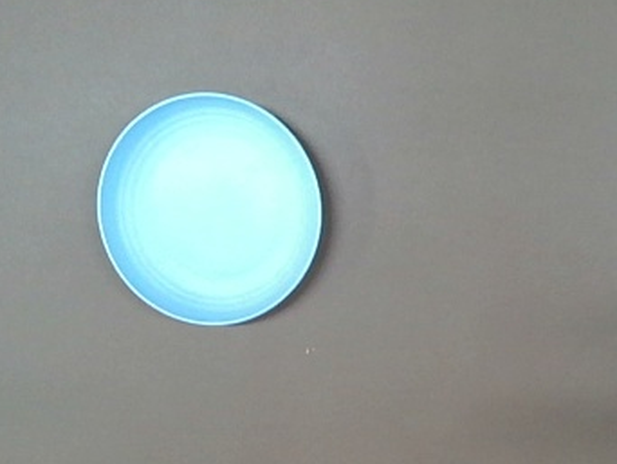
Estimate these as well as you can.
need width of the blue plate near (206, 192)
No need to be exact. 20 centimeters.
